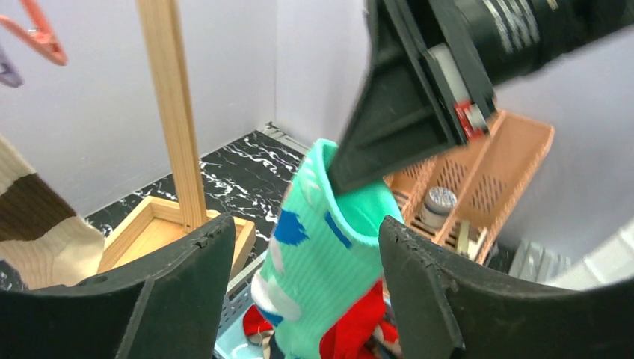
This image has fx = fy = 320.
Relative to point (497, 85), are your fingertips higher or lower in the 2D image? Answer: lower
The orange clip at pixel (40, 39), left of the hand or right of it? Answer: left
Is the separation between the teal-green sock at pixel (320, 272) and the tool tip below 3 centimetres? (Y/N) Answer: N
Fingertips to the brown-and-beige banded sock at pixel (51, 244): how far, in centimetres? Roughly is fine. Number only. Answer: 29
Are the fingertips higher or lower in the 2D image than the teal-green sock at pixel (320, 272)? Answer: higher
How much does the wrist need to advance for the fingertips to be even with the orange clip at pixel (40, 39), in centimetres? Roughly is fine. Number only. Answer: 19
